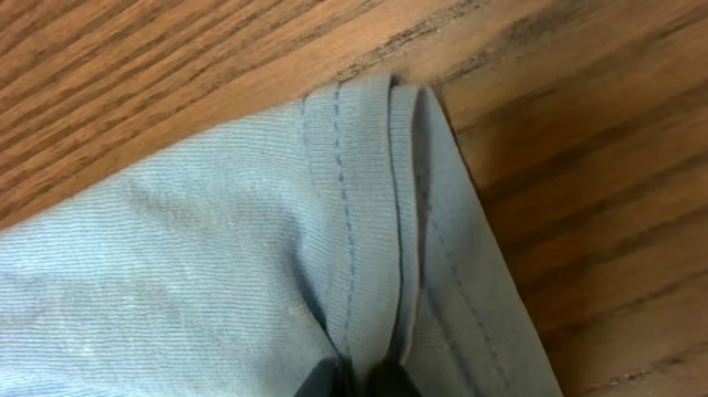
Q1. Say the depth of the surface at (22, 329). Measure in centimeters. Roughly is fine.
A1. 11

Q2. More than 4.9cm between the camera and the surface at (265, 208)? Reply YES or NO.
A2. YES

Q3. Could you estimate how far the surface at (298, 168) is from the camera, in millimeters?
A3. 95

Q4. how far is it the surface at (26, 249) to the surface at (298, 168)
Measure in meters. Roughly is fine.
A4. 0.07

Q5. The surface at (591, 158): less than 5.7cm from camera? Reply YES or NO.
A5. NO

